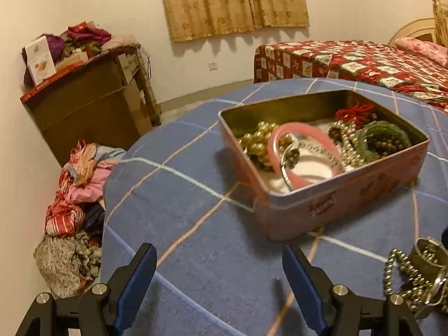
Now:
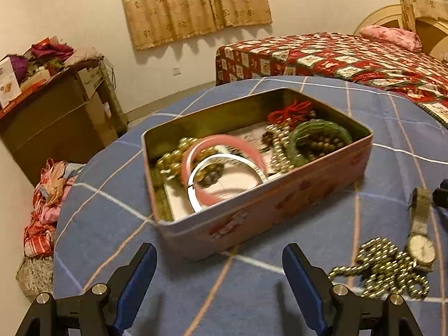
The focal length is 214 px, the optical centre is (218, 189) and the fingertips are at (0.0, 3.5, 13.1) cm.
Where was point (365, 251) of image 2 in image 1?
[417, 246]
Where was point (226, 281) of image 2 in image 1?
[315, 260]
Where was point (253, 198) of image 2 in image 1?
[343, 182]
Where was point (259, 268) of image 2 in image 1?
[344, 249]
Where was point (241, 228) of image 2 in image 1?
[331, 209]
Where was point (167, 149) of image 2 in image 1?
[238, 132]
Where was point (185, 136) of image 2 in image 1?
[261, 120]
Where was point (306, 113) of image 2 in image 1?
[368, 115]
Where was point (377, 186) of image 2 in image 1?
[427, 188]
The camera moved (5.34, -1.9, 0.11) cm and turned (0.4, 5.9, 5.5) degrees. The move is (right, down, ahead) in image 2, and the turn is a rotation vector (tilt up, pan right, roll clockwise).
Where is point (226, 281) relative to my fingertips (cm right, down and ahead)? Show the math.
In image 1: (315, 260)
Lens distortion: too large to triangulate
Estimated depth ≈ 13.9 cm
Right of the camera ≈ 0.5 cm
Down from the camera ≈ 6.4 cm
From the fingertips = (right, down, depth) - fingertips = (0.5, 6.4, 13.9) - (0.0, 3.5, 13.1) = (0.5, 2.9, 0.8) cm
Between the fingers? no
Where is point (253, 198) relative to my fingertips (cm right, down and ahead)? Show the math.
In image 1: (343, 182)
Lens distortion: too large to triangulate
Estimated depth ≈ 13.6 cm
Right of the camera = (x - centre x) × depth / focal length = (253 - 218) × 13.6 / 214 = 2.2 cm
Down from the camera = (y - centre y) × depth / focal length = (198 - 189) × 13.6 / 214 = 0.6 cm
From the fingertips = (right, down, depth) - fingertips = (2.2, 0.6, 13.6) - (0.0, 3.5, 13.1) = (2.2, -2.9, 0.5) cm
Between the fingers? no
